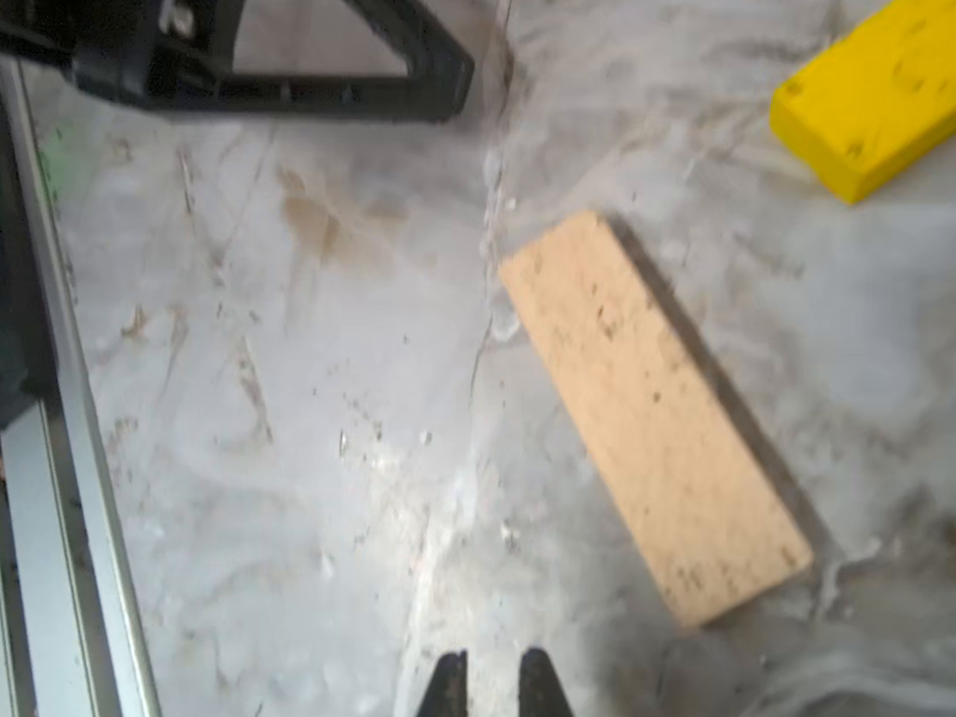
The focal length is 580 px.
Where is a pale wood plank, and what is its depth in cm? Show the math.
Position in the image: (654, 412)
Opposite edges: (544, 234), (751, 598)
Size in pixels = √((751 - 544)² + (598 - 234)²) = 419 px
Physical size ≈ 8.8 cm
Depth = focal length × physical size / size in pixels = 580 × 8.8 / 419 = 12.2 cm
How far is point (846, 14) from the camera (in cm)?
15.2
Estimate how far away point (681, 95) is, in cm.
16.1
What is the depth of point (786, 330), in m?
0.136
